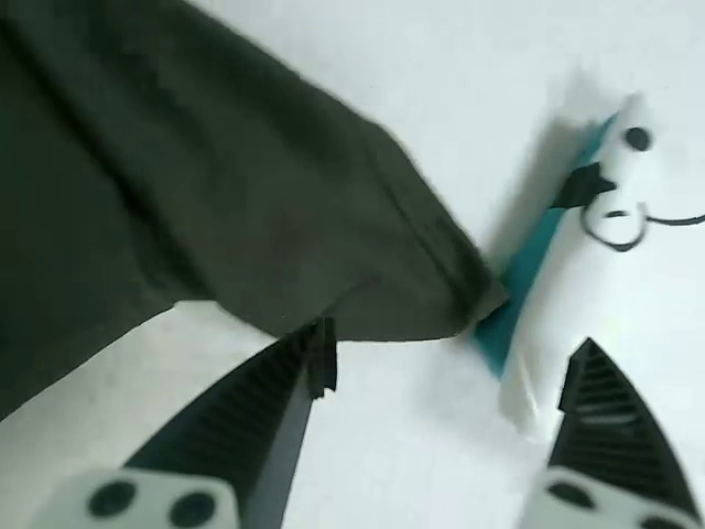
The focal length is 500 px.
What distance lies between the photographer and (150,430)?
0.230 meters

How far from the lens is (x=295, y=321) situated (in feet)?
0.734

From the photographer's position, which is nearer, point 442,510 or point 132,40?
point 132,40

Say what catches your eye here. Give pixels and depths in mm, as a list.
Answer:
- folded white shirt (595, 287): 202 mm

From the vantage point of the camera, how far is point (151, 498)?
7.3cm

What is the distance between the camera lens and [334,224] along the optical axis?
0.710ft

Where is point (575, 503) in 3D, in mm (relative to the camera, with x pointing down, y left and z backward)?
(35, -33, -72)

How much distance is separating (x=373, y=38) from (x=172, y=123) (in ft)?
0.313

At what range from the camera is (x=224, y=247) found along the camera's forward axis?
21.2 centimetres

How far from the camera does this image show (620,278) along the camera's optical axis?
20.3cm

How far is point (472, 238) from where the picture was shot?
23.7 cm

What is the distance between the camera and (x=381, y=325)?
23.3cm

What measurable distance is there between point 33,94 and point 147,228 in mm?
68

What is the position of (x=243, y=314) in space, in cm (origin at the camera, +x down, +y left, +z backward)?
(2.6, 4.6, -22.5)

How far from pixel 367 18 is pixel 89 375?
7.89 inches

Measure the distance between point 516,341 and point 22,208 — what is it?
21.2 cm
